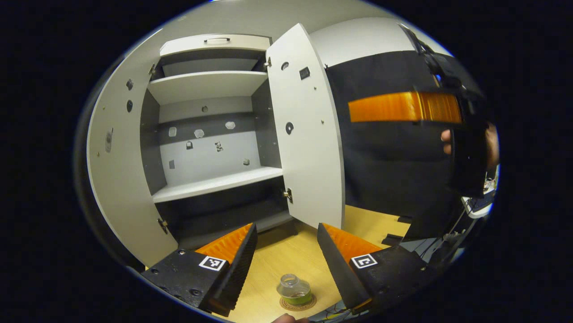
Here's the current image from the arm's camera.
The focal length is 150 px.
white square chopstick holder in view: No
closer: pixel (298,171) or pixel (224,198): pixel (298,171)
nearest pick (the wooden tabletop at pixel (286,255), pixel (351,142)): wooden tabletop at pixel (286,255)
